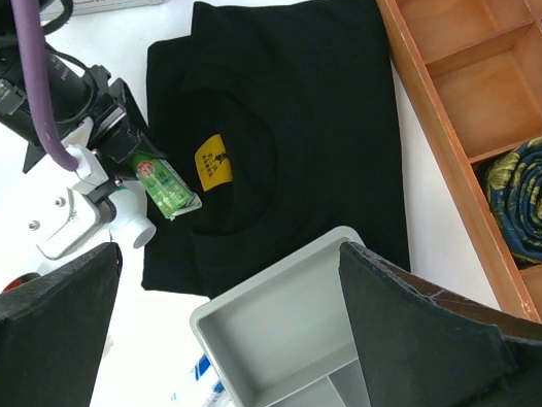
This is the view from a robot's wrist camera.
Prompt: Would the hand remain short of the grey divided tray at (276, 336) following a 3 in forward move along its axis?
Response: No.

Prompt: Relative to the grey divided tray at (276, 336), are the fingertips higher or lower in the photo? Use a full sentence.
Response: In the photo, the fingertips appear higher than the grey divided tray at (276, 336).

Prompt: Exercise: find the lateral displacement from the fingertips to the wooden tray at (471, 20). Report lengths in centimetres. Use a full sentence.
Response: The sideways correction needed to align the end effector with the wooden tray at (471, 20) is 20.9 cm to the right.

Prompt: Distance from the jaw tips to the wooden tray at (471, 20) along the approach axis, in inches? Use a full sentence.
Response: The along-axis distance from the fingertips to the wooden tray at (471, 20) works out to 10.2 in.

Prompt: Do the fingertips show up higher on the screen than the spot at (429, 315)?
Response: Yes.

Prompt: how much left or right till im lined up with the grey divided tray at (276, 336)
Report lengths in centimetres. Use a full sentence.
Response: The TCP must translate sideways to align with the grey divided tray at (276, 336), by 3.7 cm to the right.

